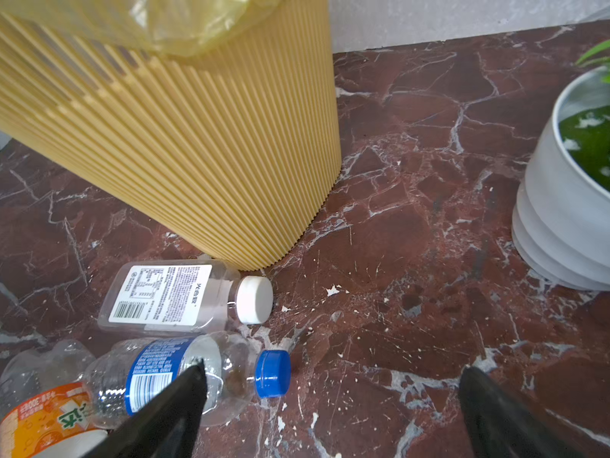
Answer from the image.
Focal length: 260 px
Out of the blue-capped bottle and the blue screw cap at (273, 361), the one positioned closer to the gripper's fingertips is the blue screw cap.
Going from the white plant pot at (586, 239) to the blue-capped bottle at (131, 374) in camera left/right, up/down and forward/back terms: 301 millimetres to the left, 95 millimetres down and 37 millimetres forward.
